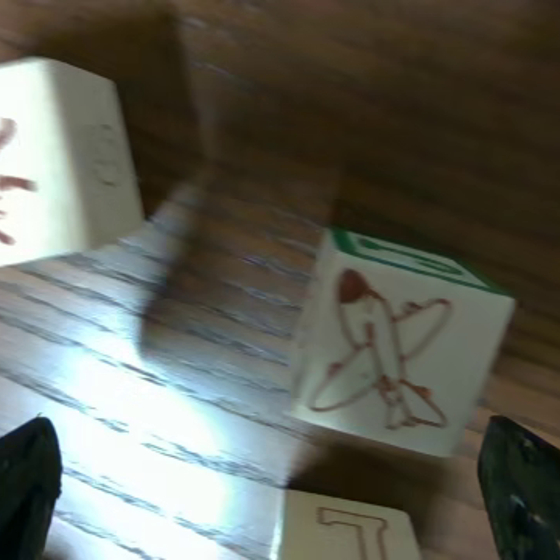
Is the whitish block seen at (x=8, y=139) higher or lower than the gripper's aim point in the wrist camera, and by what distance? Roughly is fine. up 58 mm
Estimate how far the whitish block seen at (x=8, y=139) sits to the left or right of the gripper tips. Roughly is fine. left 39 mm
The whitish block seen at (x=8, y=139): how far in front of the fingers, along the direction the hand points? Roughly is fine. 8 mm
